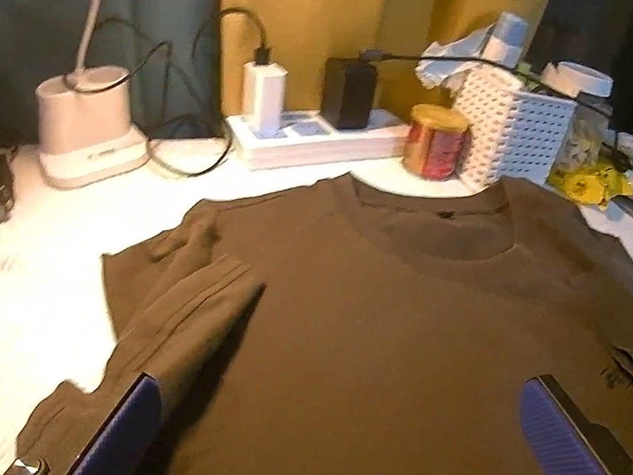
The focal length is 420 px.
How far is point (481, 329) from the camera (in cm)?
25.9
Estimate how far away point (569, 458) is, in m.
0.074
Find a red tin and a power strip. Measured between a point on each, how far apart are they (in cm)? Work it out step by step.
Red tin: at (438, 139), depth ≈ 38.2 cm
Power strip: at (318, 139), depth ≈ 37.6 cm
Difference across the image ≈ 11.4 cm
Depth difference = 38.2 - 37.6 = 0.6 cm
Total distance = √(difference across the image² + depth difference²) = √(11.4² + 0.6²) = 11.4 cm
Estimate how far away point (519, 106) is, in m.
0.340
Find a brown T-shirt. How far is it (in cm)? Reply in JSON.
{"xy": [380, 352], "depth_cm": 23.3}
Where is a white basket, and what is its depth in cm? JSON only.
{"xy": [517, 132], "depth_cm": 36.0}
